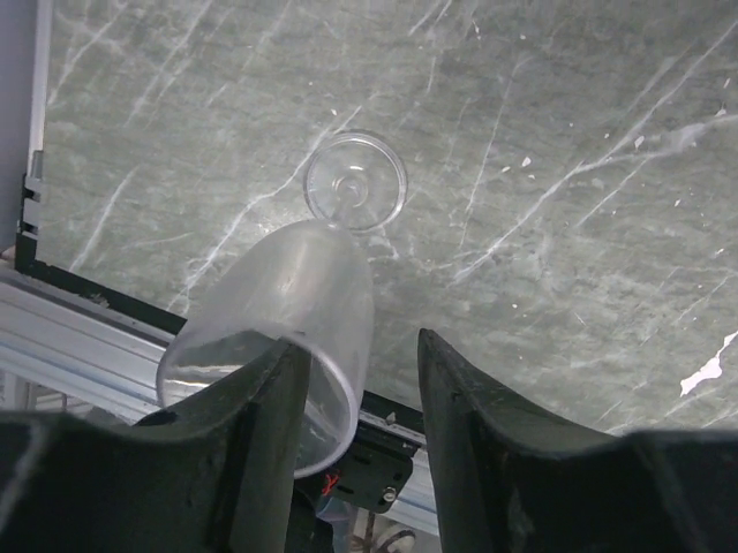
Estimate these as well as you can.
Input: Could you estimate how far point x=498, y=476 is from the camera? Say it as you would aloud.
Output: Sixty-eight millimetres.
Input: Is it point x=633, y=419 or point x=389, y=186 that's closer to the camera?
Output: Point x=389, y=186.
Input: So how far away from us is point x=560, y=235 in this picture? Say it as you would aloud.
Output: Three hundred two millimetres.
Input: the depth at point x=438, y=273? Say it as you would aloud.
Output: Three hundred twenty-three millimetres.
